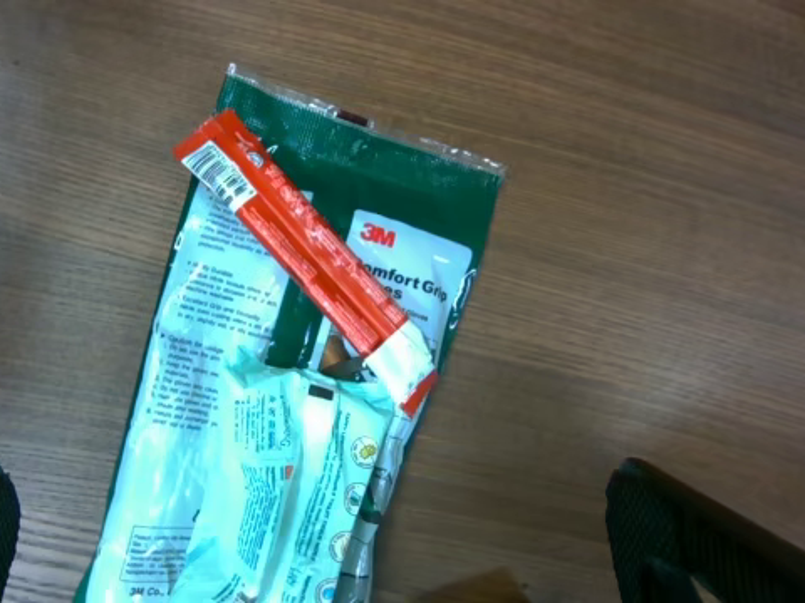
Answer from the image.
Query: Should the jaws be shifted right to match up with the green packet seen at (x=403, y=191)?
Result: Yes.
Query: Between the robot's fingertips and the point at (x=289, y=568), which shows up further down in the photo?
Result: The point at (x=289, y=568).
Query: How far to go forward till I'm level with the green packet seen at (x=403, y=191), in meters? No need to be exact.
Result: ~0.18 meters.
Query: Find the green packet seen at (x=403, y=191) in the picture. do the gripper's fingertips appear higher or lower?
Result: Lower.
